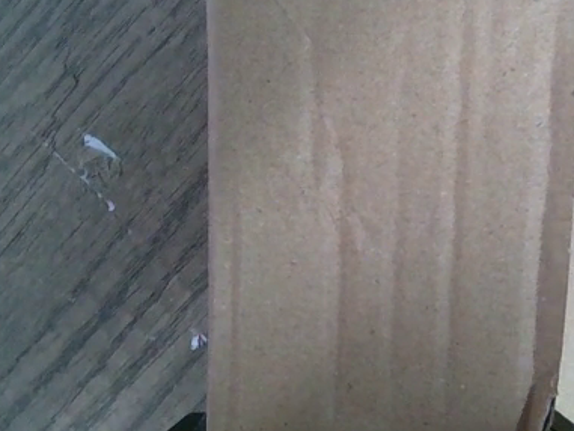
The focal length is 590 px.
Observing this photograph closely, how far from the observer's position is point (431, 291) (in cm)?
7.5

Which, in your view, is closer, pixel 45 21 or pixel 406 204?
pixel 406 204

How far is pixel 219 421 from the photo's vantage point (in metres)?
0.078

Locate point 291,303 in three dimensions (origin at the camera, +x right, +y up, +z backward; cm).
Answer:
(0.1, -1.1, -7.7)

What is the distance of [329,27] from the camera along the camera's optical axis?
2.86 inches

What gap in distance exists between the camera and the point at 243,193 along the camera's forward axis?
0.076 meters

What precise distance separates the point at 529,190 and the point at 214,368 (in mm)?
47

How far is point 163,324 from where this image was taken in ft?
0.596

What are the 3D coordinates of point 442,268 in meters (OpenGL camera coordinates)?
(0.020, -0.007, -0.074)

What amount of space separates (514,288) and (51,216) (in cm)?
15.0

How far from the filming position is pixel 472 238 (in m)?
0.074

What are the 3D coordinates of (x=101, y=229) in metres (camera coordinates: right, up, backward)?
(-0.054, -0.004, -0.183)

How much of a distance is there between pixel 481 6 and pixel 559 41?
0.035 feet

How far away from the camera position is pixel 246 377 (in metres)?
0.078

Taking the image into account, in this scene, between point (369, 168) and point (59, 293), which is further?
point (59, 293)

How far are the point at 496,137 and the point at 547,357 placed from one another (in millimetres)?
30

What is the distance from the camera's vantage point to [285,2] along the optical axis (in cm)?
7.3

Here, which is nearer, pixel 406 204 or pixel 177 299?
pixel 406 204

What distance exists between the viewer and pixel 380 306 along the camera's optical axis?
0.248ft

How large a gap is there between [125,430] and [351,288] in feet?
0.442
